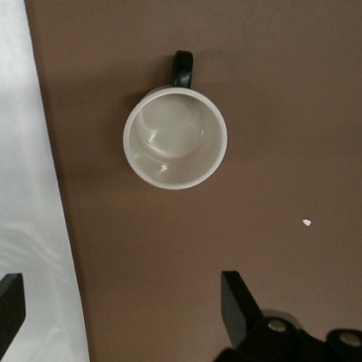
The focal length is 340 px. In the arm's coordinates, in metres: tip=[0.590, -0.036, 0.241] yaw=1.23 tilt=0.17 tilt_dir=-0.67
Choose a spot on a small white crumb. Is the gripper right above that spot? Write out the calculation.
Small white crumb: at (307, 223)
Where the gripper would land: (144, 157)
Gap right in the picture ~ 0.203 m
Gap up in the picture ~ -0.097 m
Picture right, in the arm's axes = (cos(yaw), sin(yaw)) = (cos(1.23), sin(1.23)) = (0.334, 0.942)
Picture up, in the arm's axes = (-sin(yaw), cos(yaw)) = (-0.942, 0.334)
Move = gap right * picture right + gap up * picture up = 0.203 * (0.334, 0.942) + (-0.097) * (-0.942, 0.334) = (0.159, 0.159) m
New position = tip + move = (0.590, -0.036) + (0.159, 0.159) = (0.749, 0.123) m
Distance to move = sqrt(0.159**2 + 0.159**2) = 0.225 m
Lined up (within 0.02 m)? 0.225 >= 0.02, so no
